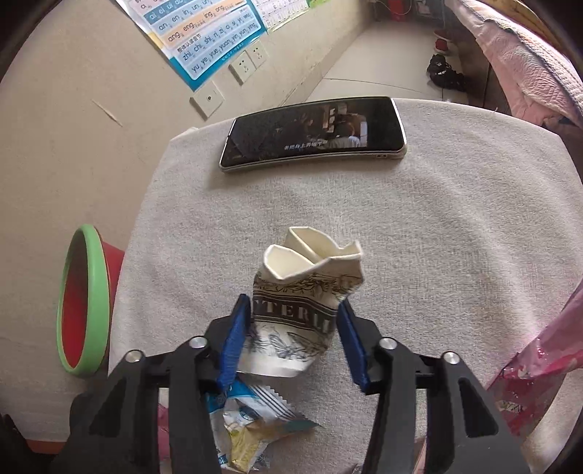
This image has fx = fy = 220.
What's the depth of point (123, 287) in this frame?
7.9 in
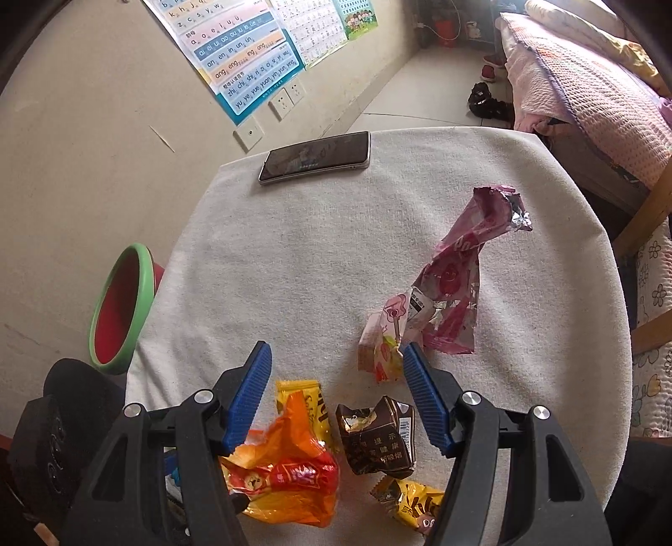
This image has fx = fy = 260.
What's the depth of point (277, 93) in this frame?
27.2 in
